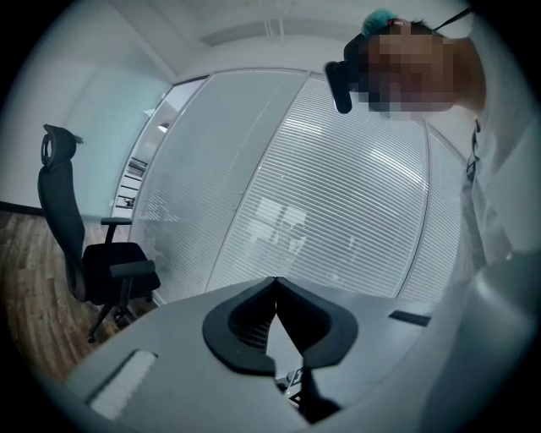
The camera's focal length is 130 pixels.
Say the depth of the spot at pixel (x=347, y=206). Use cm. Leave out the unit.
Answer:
62.2
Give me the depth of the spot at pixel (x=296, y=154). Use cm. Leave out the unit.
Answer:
70.1
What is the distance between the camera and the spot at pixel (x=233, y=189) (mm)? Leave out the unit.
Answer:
747
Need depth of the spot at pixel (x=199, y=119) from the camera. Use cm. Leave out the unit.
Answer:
88.4
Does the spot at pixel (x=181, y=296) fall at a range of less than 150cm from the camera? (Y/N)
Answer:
Y.
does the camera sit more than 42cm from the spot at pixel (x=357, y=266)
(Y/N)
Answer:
Y.
